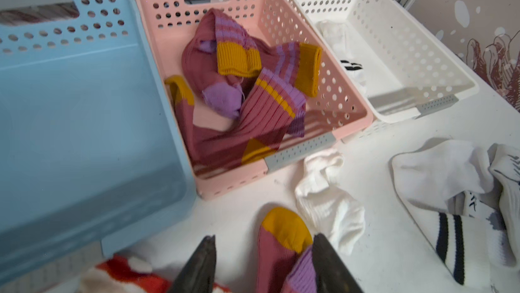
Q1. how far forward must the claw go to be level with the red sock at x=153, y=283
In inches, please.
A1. Looks like 1.8 inches.

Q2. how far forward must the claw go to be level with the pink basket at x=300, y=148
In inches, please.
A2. Looks like 4.4 inches.

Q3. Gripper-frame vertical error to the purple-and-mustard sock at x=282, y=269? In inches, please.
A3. The gripper should go 5.1 inches down.

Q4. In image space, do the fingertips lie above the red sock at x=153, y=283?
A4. Yes.

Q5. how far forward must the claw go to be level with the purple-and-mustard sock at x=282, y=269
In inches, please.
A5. Looks like 2.6 inches.

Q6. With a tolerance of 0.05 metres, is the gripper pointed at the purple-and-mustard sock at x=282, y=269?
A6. No.

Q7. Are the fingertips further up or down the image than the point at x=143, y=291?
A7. The fingertips are further up in the image.

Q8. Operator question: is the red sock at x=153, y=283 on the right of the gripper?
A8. No.

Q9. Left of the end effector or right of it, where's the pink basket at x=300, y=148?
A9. Right, judging by the image.

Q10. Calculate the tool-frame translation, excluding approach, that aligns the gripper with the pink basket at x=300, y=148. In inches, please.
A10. Shift 1.5 inches right and 1.0 inches down.

